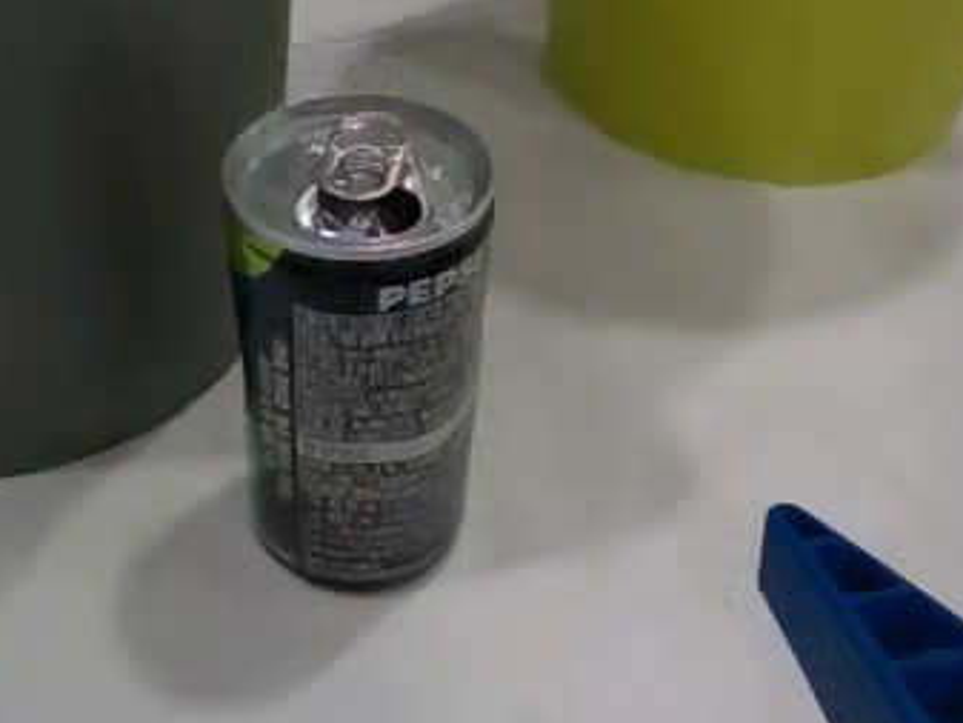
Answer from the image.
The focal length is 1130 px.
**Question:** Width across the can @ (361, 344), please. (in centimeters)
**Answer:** My estimate is 4.8 centimeters.

